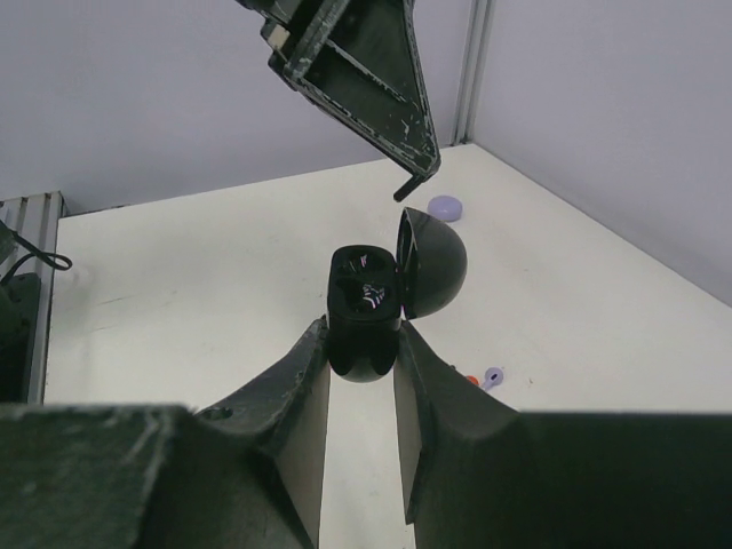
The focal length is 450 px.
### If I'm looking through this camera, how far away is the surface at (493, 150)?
Depth: 84.5 cm.

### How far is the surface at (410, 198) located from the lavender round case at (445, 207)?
That's roughly 6.9 cm.

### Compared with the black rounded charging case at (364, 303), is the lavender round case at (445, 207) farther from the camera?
yes

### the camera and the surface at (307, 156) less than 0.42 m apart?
no

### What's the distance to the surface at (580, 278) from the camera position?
Roughly 54.3 cm.

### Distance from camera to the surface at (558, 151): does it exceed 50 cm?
yes

